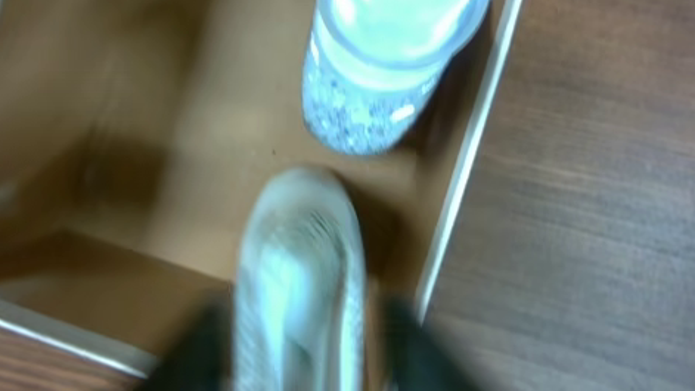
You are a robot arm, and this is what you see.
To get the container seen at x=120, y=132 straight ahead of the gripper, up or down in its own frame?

Down

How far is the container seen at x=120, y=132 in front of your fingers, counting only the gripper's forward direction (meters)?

Roughly 0.173 m

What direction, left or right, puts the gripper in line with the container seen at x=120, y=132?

Left

